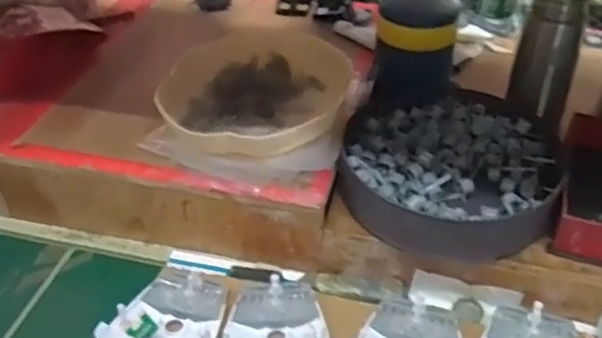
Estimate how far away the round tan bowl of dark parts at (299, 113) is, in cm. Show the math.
Opposite edges: (158, 84), (343, 100)
True size ≈ 20.4 cm
Size in pixels = √((343 - 158)² + (100 - 84)²) = 186 px
Focal length ≈ 640 px
Distance from the camera = focal length · true size / size in pixels = 640 · 20.4 / 186 = 70.2 cm
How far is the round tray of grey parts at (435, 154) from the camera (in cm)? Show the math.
Opposite edges: (337, 175), (563, 175)
True size ≈ 23.2 cm
Size in pixels = 563 - 337 = 226 px
Distance from the camera = focal length · true size / size in pixels = 640 · 23.2 / 226 = 65.7 cm
